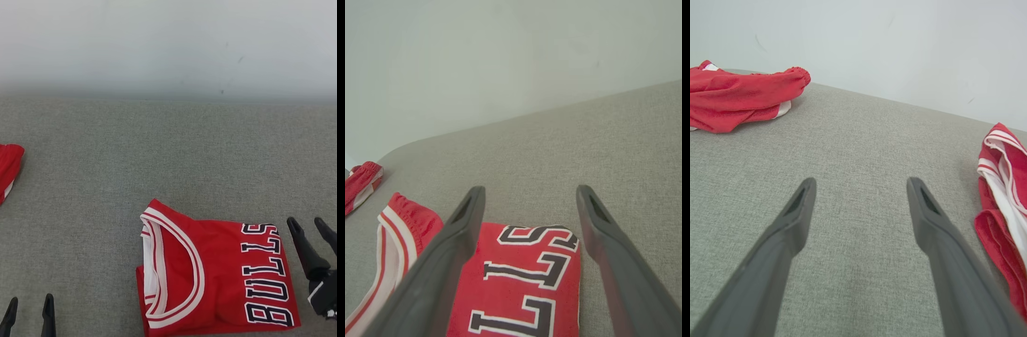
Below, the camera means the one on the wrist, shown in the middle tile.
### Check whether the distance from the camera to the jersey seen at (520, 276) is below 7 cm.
No

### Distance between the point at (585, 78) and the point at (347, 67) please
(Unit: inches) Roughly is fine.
27 in

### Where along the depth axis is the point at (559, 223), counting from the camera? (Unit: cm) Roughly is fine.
It's about 20 cm away.

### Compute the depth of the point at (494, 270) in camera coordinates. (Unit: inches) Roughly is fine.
Depth: 7 in.

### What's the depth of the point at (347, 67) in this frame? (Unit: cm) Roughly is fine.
Around 70 cm.

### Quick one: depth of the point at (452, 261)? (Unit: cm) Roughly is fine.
I'd say 7 cm.

